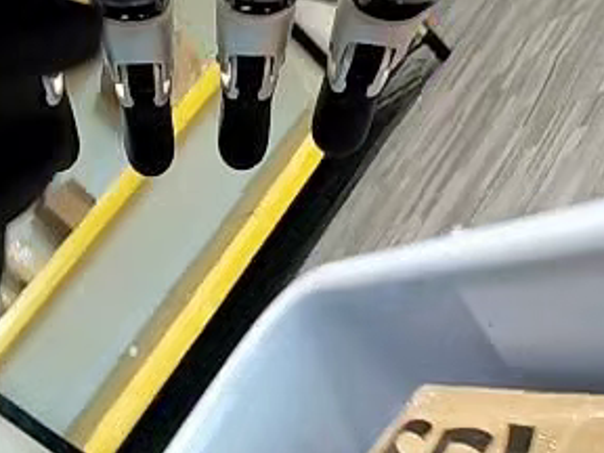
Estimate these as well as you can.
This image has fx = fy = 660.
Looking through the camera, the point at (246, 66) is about 15.5 cm away.
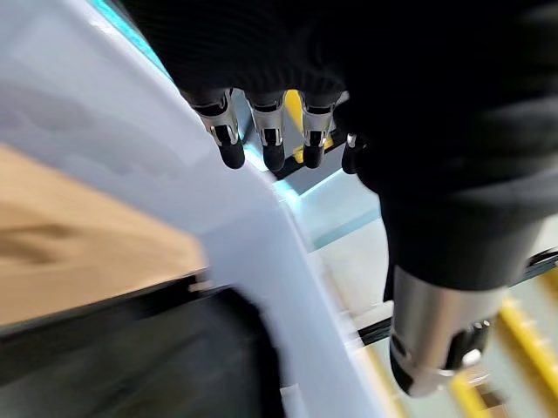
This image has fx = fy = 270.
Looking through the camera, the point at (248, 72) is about 7.6 cm away.
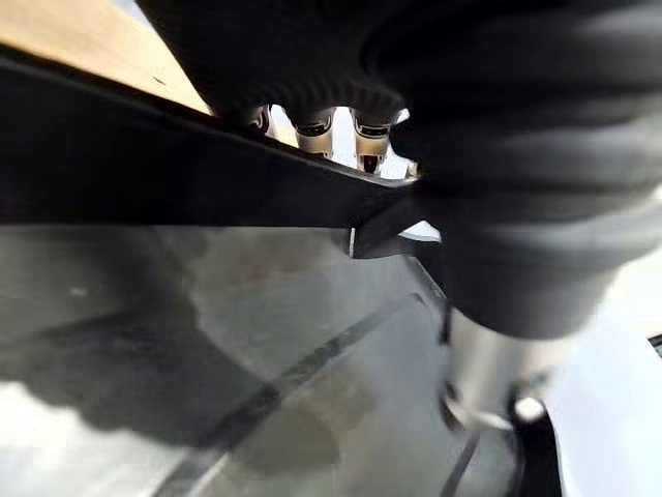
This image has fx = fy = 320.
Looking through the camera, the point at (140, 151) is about 7.7 cm away.
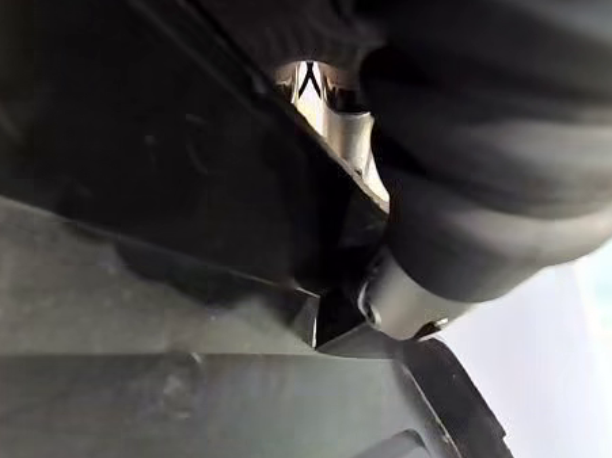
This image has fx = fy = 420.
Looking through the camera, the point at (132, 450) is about 7.7 cm away.
